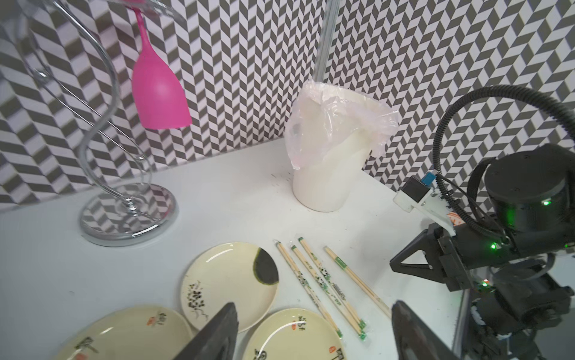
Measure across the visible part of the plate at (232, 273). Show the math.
True size ~ 15.3 cm
Edge pixels: (182, 284), (277, 289)
Size in the image = sqrt((277 - 182)**2 + (289 - 284)**2) = 95 px
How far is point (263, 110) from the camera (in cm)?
67.1
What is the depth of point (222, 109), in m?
0.57
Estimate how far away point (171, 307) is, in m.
0.31
